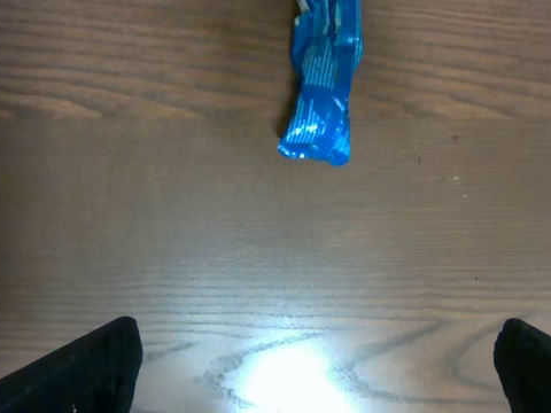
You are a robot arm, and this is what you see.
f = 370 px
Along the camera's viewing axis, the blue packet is 28.0 cm out.
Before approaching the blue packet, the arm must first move 0.8 cm right and 6.7 cm up.
